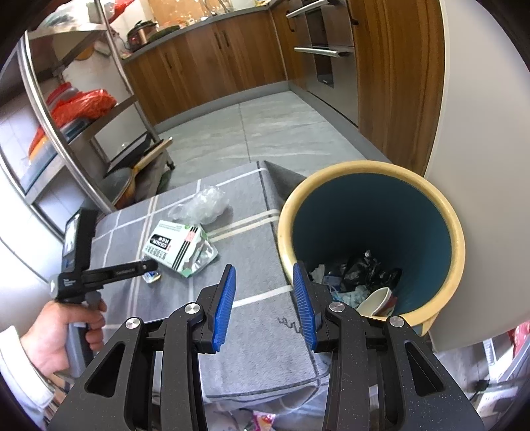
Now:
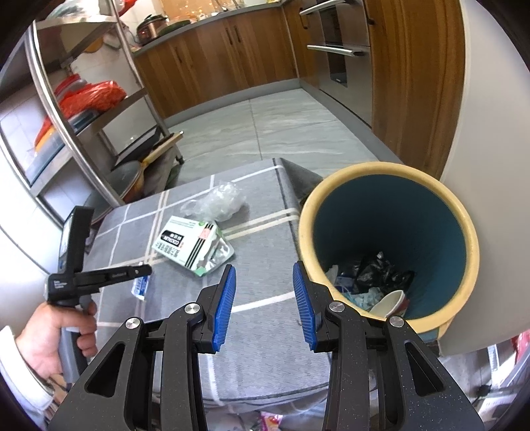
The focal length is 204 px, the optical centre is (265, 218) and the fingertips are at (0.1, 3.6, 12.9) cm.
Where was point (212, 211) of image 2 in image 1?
[197, 215]
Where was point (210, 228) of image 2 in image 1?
[195, 231]
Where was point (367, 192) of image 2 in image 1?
[350, 190]
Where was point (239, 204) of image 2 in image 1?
[222, 207]
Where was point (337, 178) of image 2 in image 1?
[318, 177]
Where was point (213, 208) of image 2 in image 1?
[198, 211]
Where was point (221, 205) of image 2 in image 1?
[205, 208]
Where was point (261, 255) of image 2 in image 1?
[243, 256]
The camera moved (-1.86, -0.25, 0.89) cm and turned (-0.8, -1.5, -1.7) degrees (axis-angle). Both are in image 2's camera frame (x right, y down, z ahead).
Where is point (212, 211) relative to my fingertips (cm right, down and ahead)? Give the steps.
Match in image 1: (197, 215)
Lens distortion: small
Without the rotation = (197, 215) rotated by (0.8, 1.5, 1.7) degrees = (203, 210)
Shift in x = 203 - 212 = -9 px, too small to triangulate
Depth by eye: about 31.1 cm
Right of the camera = (x - centre x) * depth / focal length = (212 - 265) * 31.1 / 204 = -8.1 cm
Down from the camera = (y - centre y) * depth / focal length = (211 - 218) * 31.1 / 204 = -1.1 cm
Offset = (right, down, depth) - fingertips = (-8.1, -1.1, 31.1) - (0.1, 3.6, 12.9) = (-8.2, -4.7, 18.2) cm
Between the fingers? no
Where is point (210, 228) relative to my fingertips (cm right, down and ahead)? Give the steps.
Match in image 1: (195, 231)
Lens distortion: too large to triangulate
Depth by eye: about 27.8 cm
Right of the camera: about -7.8 cm
Down from the camera: about 1.4 cm
Offset = (right, down, depth) - fingertips = (-7.8, 1.4, 27.8) - (0.1, 3.6, 12.9) = (-7.9, -2.2, 14.9) cm
Between the fingers? no
